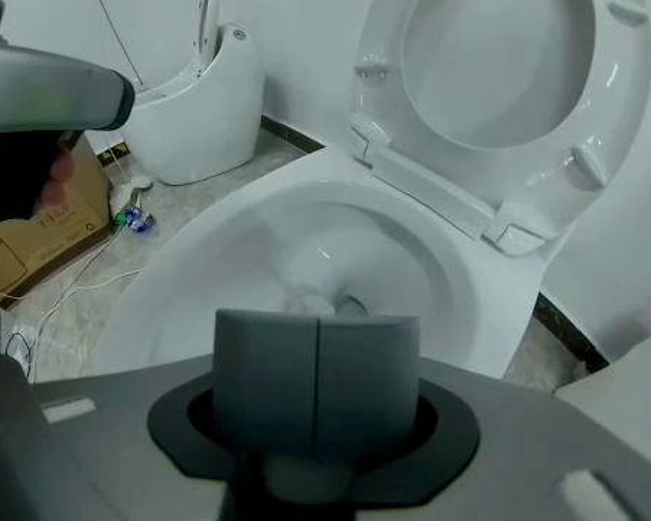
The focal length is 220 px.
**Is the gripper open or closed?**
It looks closed.

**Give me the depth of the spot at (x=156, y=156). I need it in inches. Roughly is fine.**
The distance from the camera to the spot at (x=156, y=156) comes out to 27 inches.

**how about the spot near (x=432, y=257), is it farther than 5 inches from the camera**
Yes

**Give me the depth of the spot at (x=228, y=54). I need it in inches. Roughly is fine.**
The estimated depth of the spot at (x=228, y=54) from the camera is 21 inches.

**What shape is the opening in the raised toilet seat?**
The opening in the raised toilet seat is oval.

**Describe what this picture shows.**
A grey gripper is held over a white toilet with its seat raised, with another white fixture, a cardboard box and some cables on the floor nearby.

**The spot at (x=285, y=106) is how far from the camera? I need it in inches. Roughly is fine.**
The distance between the lens and the spot at (x=285, y=106) is 37 inches.

